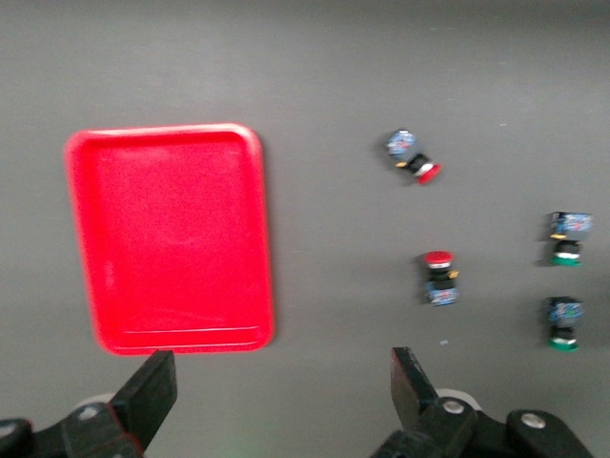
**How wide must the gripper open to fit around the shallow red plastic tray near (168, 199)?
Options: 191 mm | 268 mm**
268 mm

